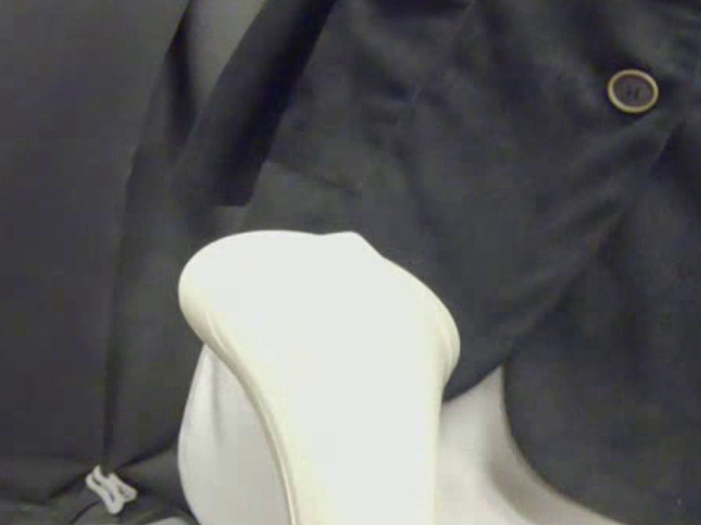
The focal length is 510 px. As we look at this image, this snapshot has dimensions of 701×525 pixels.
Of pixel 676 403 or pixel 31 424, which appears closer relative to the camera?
pixel 676 403

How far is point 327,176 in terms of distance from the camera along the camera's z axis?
0.824 ft

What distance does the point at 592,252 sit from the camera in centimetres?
19.8

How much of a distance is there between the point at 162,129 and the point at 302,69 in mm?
616

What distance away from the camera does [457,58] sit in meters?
0.23

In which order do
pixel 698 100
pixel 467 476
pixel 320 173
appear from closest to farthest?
pixel 698 100
pixel 467 476
pixel 320 173

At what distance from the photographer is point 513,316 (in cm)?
20.4

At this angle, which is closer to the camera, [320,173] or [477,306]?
[477,306]

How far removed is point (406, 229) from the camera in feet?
0.75

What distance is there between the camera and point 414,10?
0.24 metres

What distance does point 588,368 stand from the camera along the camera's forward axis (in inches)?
7.91

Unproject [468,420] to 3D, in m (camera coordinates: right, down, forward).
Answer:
(0.056, 0.084, 0.226)

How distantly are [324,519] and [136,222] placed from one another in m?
0.78

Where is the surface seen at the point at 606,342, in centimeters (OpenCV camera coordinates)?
(11.1, 3.5, 19.9)

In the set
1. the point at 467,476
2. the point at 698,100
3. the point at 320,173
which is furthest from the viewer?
the point at 320,173

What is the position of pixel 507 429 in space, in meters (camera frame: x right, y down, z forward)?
(0.073, 0.087, 0.216)

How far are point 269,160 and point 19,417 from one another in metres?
0.65

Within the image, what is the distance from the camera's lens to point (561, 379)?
20.5 cm

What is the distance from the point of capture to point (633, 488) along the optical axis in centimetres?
18.6

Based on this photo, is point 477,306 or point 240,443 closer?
point 477,306

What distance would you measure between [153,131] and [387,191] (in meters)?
0.72

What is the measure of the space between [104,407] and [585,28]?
90.6 centimetres

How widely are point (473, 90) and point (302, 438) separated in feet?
0.64
